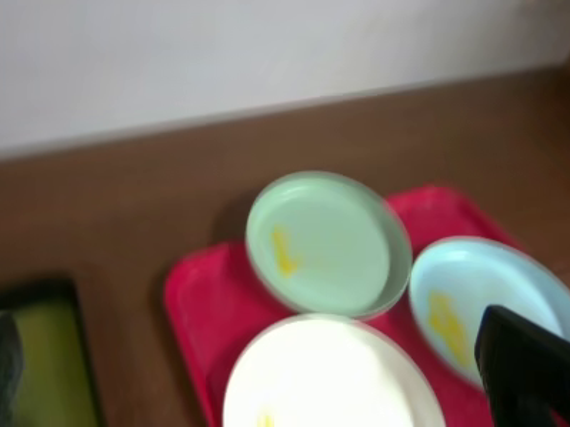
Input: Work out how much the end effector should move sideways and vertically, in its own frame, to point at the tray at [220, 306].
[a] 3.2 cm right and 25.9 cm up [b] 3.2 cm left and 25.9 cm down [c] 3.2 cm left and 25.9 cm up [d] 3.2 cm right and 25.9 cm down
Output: b
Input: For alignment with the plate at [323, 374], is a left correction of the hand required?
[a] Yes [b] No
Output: b
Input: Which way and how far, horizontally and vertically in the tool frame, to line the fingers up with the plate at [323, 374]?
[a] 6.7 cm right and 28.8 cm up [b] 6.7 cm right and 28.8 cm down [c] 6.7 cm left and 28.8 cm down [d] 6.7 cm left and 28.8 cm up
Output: b
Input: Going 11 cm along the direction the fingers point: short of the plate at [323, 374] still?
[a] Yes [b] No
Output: a
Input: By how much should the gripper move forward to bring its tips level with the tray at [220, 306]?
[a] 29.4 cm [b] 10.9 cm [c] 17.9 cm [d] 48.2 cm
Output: a
